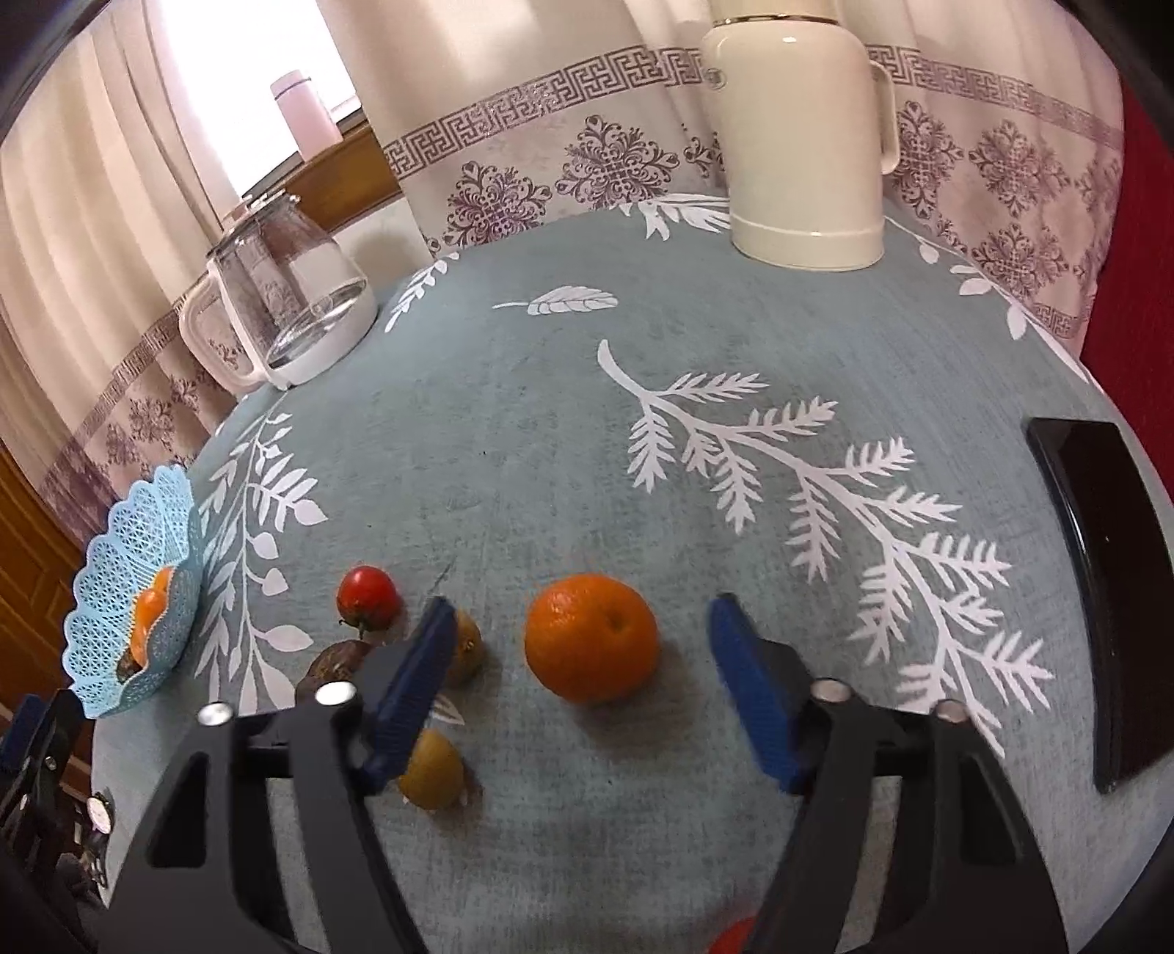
Query: Which sideways nudge to the cherry tomato at pixel (368, 601) is the risky one with the orange at pixel (593, 643) nearby, left or right from the camera's view?
A: left
B: right
Result: B
Query: To stack the cherry tomato at pixel (368, 601) on top of the orange at pixel (593, 643), which way across the picture must the cherry tomato at pixel (368, 601) be moved, right or left?
A: right
B: left
Result: A
